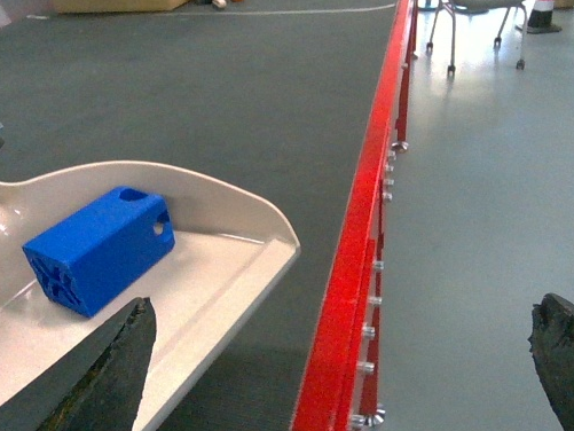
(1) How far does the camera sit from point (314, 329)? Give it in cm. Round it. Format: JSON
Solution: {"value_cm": 40}
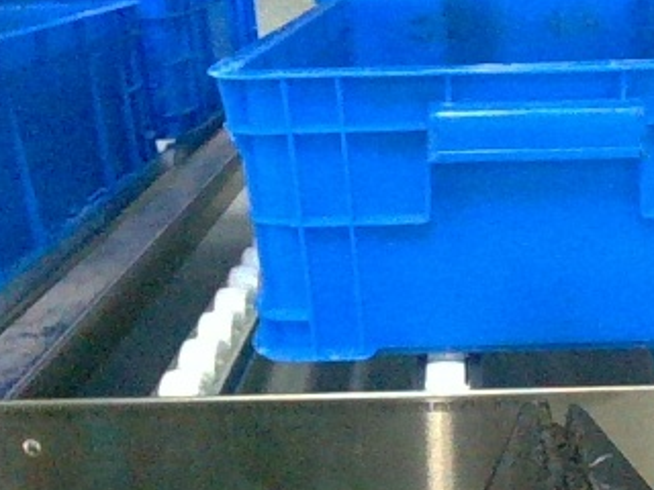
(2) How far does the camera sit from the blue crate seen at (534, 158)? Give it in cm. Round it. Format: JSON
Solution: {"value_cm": 38}
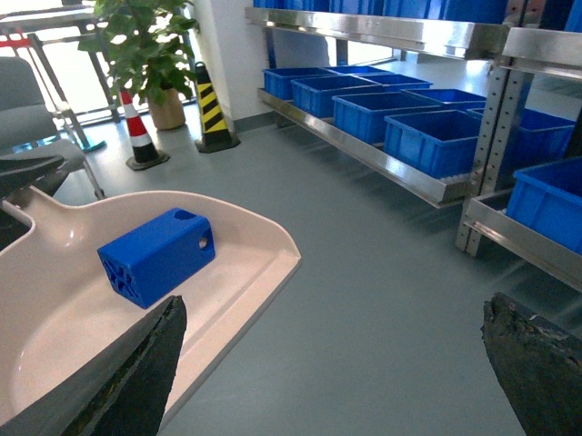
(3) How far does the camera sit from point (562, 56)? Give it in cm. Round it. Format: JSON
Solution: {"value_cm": 91}
